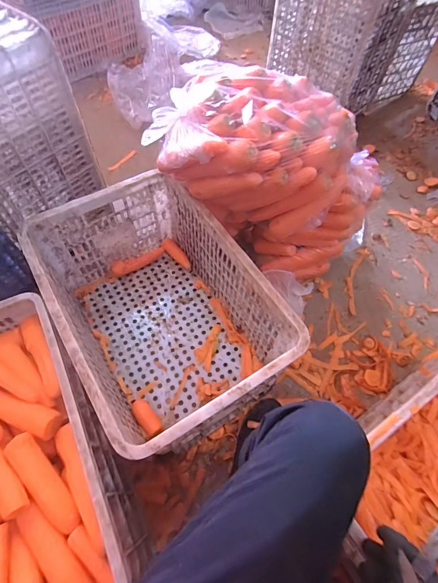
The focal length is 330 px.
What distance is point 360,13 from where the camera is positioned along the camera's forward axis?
3.105ft

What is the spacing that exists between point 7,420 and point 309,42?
1.332 meters

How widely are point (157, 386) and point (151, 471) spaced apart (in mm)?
174

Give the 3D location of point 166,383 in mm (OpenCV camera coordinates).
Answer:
(-123, 213, 775)

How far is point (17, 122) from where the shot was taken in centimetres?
64.3

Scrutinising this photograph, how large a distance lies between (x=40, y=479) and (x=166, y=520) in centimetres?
29.0

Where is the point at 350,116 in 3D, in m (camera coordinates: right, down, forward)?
(0.264, -0.351, 0.667)

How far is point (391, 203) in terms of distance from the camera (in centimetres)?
109.1

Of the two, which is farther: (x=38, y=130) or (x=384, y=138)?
(x=384, y=138)

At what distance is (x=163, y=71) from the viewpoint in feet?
4.038

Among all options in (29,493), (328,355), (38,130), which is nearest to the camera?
(29,493)

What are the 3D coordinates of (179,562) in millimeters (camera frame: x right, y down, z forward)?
(-40, 274, 337)

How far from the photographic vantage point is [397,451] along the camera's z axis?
628 millimetres

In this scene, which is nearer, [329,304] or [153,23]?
[329,304]

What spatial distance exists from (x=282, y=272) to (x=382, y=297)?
0.311 meters

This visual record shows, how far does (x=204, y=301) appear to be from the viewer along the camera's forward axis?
88.4 cm

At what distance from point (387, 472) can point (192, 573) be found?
1.454ft

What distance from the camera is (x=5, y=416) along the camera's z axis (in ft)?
1.770

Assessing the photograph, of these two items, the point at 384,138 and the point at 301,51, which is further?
the point at 384,138

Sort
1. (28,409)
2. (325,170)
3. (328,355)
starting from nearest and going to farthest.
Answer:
(28,409) → (325,170) → (328,355)

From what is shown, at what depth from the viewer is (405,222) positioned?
3.489 ft

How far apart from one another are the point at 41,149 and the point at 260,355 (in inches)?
26.43

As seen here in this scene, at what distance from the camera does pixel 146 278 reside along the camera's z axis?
913mm
